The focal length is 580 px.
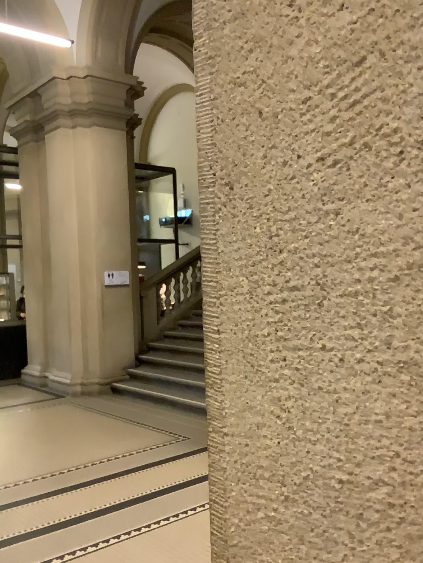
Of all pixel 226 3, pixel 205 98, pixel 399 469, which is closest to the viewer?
pixel 399 469

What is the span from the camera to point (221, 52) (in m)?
0.42

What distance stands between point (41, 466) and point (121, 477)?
0.79 m

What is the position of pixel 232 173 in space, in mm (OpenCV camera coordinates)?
(15, -77, 414)

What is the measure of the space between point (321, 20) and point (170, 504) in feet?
13.7

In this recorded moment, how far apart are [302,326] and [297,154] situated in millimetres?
109

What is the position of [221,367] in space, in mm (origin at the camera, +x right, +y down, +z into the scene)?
(7, 64, 427)

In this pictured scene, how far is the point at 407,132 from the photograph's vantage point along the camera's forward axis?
305 mm

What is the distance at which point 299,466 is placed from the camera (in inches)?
14.6

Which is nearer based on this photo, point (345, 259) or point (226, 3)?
point (345, 259)

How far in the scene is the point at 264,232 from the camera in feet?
1.28

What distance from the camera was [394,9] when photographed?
31 cm

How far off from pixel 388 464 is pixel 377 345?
0.07 m

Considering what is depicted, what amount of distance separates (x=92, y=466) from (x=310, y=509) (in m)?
4.92

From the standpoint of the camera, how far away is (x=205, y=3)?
16.8 inches

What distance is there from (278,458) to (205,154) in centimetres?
24

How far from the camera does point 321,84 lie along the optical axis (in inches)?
13.7

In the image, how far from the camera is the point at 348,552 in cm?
34

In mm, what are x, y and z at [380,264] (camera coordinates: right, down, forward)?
(94, -9, 320)

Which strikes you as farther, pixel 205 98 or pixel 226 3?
pixel 205 98

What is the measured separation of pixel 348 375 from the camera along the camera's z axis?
0.34m

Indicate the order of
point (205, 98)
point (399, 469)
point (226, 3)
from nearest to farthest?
1. point (399, 469)
2. point (226, 3)
3. point (205, 98)
